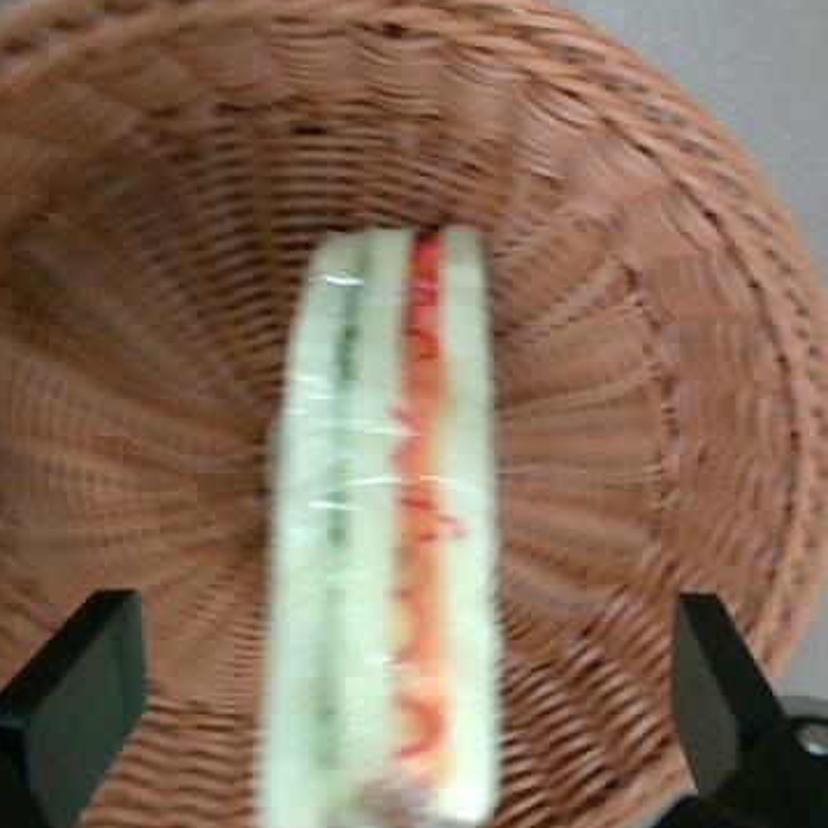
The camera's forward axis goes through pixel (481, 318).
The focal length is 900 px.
Locate the sandwich relative to the gripper fingertips. Express the answer as x, y, z in inches on the camera axes x right, y down, z forward. -> [-0.3, -0.1, 1.6]
